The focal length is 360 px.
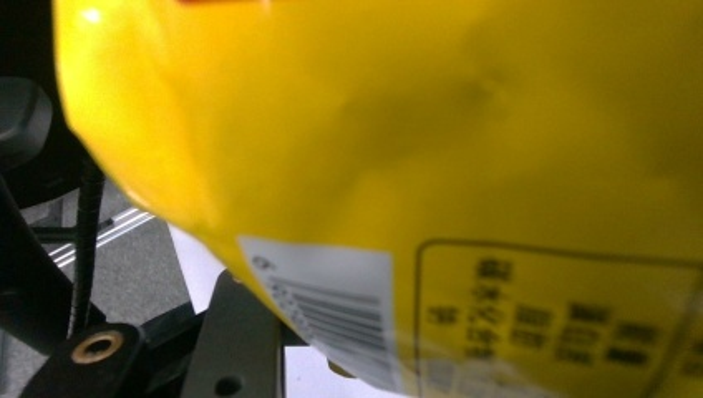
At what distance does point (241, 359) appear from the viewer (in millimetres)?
66

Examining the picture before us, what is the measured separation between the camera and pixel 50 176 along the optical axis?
3.776 feet

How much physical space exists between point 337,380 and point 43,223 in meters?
1.518

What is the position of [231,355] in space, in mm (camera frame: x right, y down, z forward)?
(-22, 29, 66)

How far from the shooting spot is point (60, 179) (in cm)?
117.3

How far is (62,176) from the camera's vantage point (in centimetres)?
116.8

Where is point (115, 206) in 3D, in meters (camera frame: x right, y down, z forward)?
(-0.828, 0.028, 1.259)

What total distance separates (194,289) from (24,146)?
10.9cm

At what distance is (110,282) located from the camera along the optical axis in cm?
111.6

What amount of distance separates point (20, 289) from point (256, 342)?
0.262m

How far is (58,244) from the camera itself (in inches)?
47.26

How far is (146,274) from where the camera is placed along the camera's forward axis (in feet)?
3.672

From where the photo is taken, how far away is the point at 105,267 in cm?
114.9

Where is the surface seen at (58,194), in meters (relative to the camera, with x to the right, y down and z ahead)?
(-0.995, -0.013, 1.218)

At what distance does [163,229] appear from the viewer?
47.58 inches
